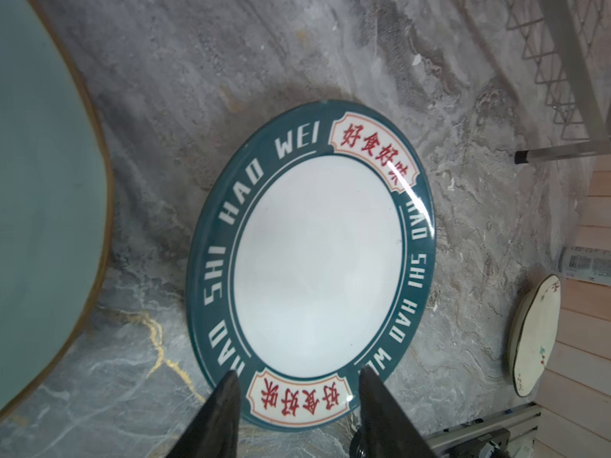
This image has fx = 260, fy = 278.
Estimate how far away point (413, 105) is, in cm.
22.1
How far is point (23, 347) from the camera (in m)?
0.099
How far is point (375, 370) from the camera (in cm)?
20.7
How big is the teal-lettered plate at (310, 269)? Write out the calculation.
Actual size ≈ 19.0 cm
Edge pixels: (278, 430), (343, 101)
Size in pixels = √((343 − 278)² + (430 − 101)²) = 335 px
